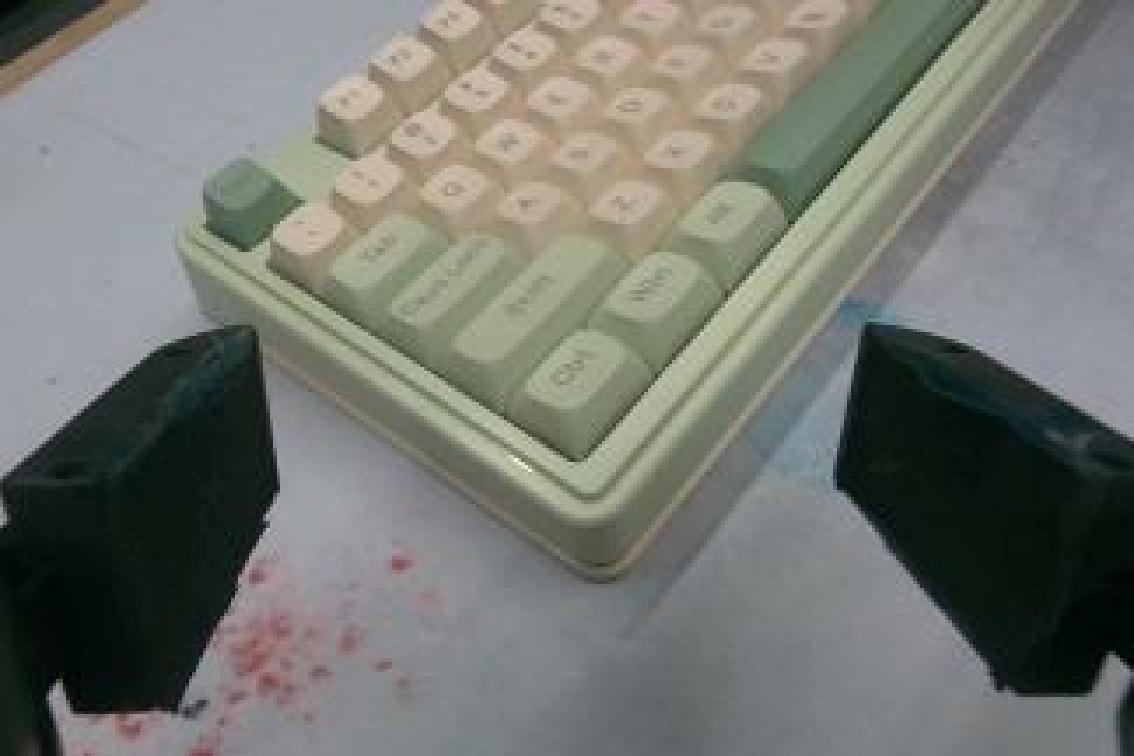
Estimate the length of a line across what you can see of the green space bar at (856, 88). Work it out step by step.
Actual size: about 1.7 cm
Endpoints: (831, 64), (884, 114)
Apparent size = sqrt((884 - 831)^2 + (114 - 64)^2) = 73 px
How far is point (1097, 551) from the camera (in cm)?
6.9
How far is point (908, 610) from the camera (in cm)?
12.7
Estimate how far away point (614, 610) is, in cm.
13.9
